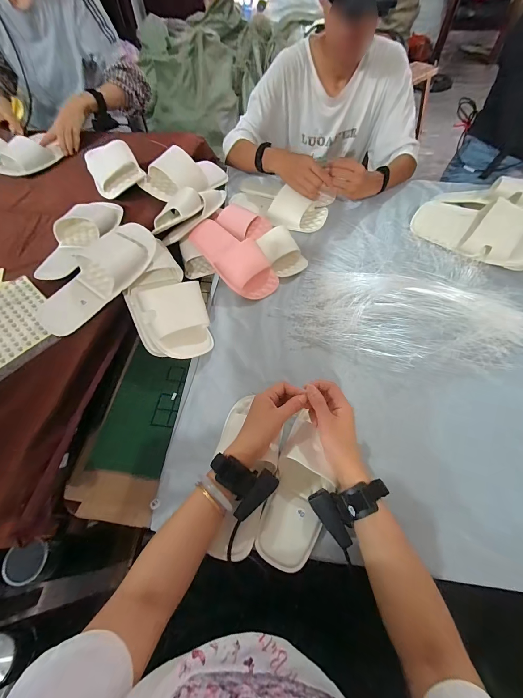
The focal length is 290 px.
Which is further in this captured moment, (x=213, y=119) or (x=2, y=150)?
(x=213, y=119)

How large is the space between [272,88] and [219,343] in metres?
0.763

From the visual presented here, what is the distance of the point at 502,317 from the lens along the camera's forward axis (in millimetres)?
581

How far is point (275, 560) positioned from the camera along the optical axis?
397mm

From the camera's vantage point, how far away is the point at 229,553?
0.395m

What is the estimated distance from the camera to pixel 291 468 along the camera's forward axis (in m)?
0.450

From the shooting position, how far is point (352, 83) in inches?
32.67

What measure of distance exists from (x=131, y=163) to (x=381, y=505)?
80.9 centimetres

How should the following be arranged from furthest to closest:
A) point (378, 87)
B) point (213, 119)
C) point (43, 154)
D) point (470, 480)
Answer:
point (213, 119) > point (378, 87) > point (43, 154) > point (470, 480)

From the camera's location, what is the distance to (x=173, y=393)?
1.753 ft

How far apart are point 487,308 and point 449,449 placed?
0.316m

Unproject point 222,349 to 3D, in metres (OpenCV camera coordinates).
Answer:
(-0.076, 0.001, 0.578)

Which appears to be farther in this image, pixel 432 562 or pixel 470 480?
pixel 470 480

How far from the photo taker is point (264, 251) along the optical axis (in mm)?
651

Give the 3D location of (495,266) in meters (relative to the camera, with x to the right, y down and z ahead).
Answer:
(0.532, -0.187, 0.668)

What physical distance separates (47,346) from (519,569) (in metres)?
0.750

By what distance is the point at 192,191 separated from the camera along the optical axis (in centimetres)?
62.3

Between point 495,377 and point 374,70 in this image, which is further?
point 374,70

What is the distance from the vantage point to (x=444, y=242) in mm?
714

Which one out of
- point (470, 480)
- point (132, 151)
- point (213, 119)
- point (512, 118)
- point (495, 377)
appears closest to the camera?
point (470, 480)

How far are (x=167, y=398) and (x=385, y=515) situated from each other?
0.380 m

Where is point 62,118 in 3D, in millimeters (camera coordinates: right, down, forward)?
(-517, -600, 766)

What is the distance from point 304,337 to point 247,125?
0.705 m
